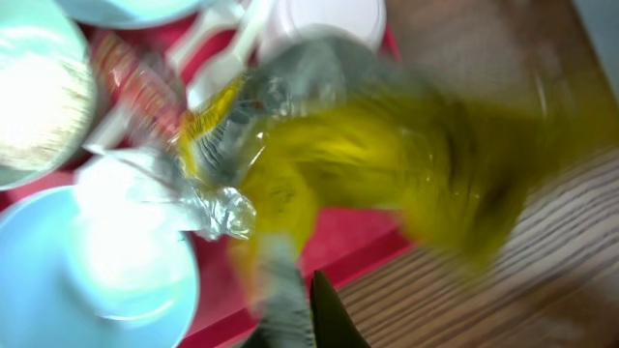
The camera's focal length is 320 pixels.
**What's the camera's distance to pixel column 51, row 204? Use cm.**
17.9cm

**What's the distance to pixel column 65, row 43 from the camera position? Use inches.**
8.1in

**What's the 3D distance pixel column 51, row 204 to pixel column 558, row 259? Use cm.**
38.4cm

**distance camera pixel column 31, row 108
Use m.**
0.203m

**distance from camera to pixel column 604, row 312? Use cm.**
28.3cm

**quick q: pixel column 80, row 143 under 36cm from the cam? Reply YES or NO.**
YES

